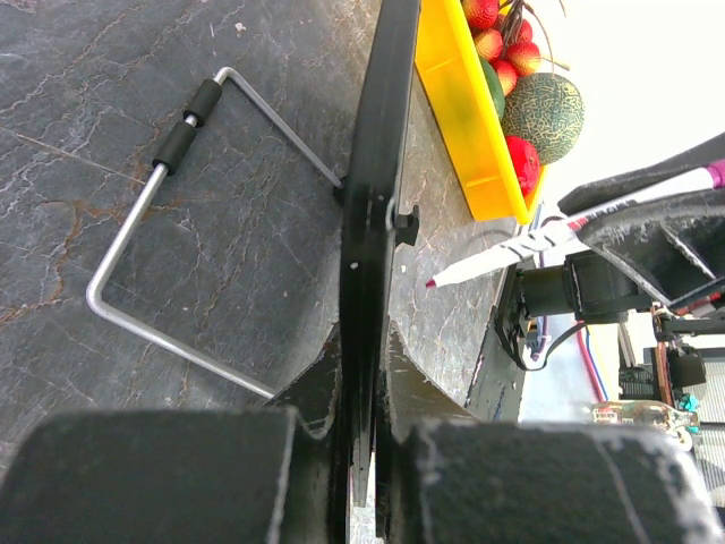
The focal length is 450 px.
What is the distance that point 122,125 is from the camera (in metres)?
0.188

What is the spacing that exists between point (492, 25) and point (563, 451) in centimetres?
53.3

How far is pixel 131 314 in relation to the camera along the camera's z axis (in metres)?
0.178

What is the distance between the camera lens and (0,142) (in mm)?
152

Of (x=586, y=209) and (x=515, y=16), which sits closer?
(x=586, y=209)

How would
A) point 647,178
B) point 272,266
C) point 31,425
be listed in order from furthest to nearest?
point 272,266
point 647,178
point 31,425

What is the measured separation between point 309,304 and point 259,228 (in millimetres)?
54

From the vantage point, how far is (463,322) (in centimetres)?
44.5

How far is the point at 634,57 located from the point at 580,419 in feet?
1.974

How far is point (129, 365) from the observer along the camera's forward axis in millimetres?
174

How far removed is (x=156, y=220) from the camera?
0.194 m

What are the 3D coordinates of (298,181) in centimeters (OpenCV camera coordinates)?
(-4.4, -5.6, 27.4)

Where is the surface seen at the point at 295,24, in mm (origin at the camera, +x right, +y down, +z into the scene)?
(-50, -168, 297)

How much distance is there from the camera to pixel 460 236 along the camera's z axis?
0.475 metres

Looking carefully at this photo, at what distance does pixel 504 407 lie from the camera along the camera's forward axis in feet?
1.610

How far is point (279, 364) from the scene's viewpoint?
9.38 inches

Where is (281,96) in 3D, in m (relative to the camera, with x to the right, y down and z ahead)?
(-0.055, -0.109, 0.274)

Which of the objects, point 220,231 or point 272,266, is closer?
point 220,231

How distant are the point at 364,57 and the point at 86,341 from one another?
0.307 meters

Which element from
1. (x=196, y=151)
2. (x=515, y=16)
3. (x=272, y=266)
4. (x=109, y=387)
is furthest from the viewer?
(x=515, y=16)

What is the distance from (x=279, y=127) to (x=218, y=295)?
11.4cm

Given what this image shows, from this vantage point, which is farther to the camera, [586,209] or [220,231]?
[220,231]

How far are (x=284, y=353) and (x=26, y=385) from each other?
0.118 m
